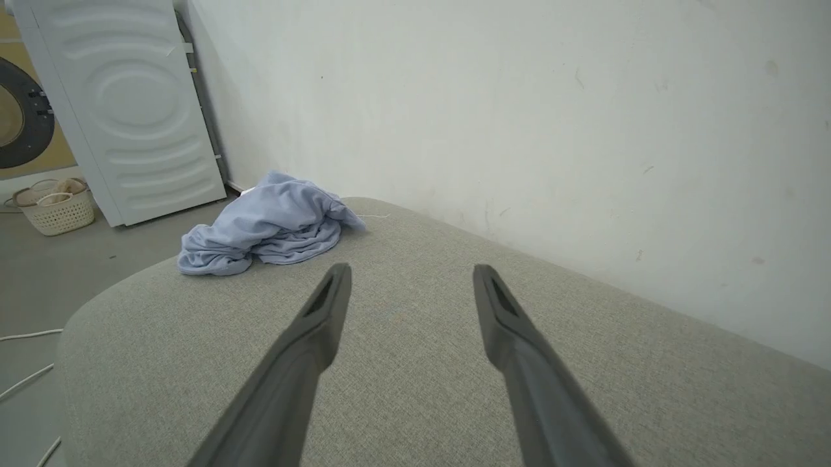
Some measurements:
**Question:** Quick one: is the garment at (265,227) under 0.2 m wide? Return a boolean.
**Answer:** true

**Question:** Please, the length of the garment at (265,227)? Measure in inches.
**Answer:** It's about 8.5 in long.

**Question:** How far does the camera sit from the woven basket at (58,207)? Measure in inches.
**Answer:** 48.6 in.

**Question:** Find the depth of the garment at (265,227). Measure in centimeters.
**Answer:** It's roughly 39.3 cm from the lens.

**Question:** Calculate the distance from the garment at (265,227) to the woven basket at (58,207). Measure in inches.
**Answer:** I get 59.9 in.

